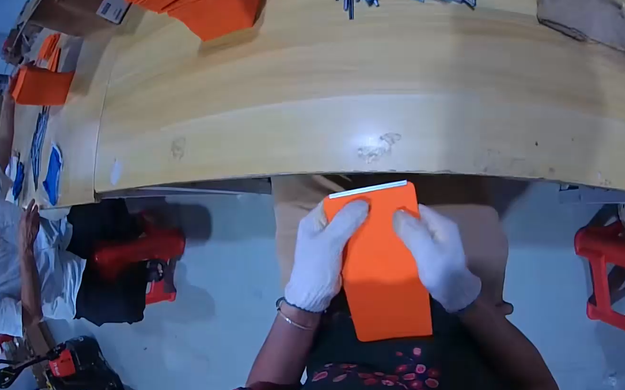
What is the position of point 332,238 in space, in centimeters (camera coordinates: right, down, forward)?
(2.0, 4.5, 30.1)

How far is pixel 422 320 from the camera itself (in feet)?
1.011

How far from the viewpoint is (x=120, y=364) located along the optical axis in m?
1.564

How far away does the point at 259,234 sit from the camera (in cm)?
113.9

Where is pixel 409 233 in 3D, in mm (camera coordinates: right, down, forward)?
(99, 39, 286)

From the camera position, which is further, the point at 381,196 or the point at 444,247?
the point at 381,196

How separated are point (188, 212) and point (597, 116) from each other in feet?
4.574

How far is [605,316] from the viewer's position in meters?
0.575

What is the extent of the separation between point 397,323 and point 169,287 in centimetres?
129.6

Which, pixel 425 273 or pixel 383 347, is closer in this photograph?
pixel 425 273

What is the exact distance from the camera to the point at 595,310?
0.635m

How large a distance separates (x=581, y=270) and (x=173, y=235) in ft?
5.762

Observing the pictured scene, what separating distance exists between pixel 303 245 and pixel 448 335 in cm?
20.8

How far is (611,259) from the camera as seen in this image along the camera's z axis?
586mm

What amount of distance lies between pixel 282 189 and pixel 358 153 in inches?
9.02

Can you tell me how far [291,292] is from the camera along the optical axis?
0.313 metres

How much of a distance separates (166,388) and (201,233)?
1.107m

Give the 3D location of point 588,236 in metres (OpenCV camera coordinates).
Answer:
(0.974, 0.110, 0.693)

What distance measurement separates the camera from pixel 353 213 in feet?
0.982

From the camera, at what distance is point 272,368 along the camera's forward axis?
1.045 ft
